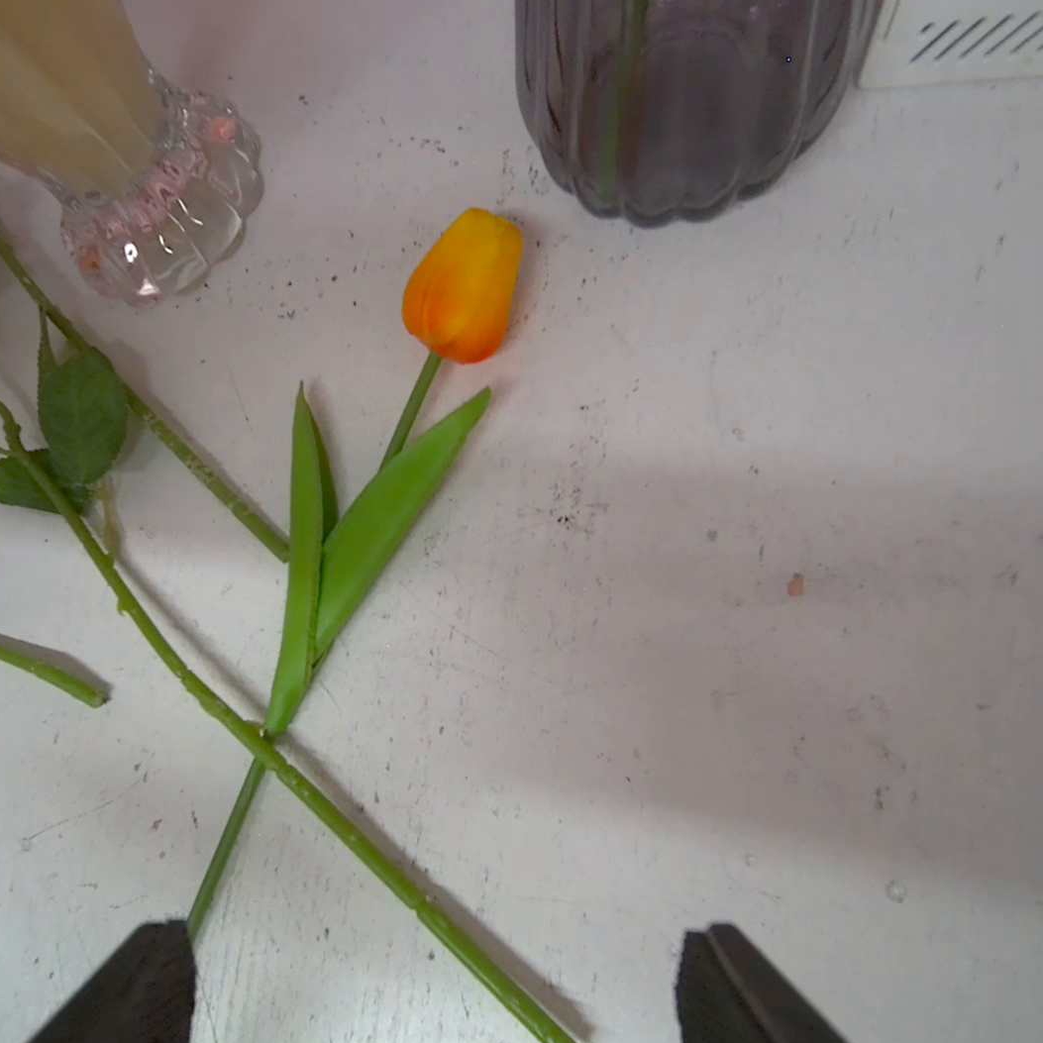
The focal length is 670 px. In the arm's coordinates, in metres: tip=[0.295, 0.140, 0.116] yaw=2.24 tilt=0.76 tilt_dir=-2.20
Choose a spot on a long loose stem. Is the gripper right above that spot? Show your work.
Long loose stem: at (349, 832)
Spot straight below the gripper: (540, 867)
Offset right in the image ≈ -0.059 m
Offset up in the image ≈ 0.007 m
Image right, in the arm's axes = (cos(yaw), sin(yaw)) = (cos(2.24), sin(2.24)) = (-0.620, 0.784)
Image up, in the arm's axes = (-sin(yaw), cos(yaw)) = (-0.784, -0.620)
Move = offset right · image right + offset up · image up = -0.059 · (-0.620, 0.784) + 0.007 · (-0.784, -0.620) = (0.031, -0.051) m
Goal = tip + move = (0.295, 0.140) + (0.031, -0.051) = (0.326, 0.089) m
Length of the move = √(0.031² + (-0.051)²) = 0.060 m
Lined up (within 0.02 m)? 0.060 ≥ 0.02, so no
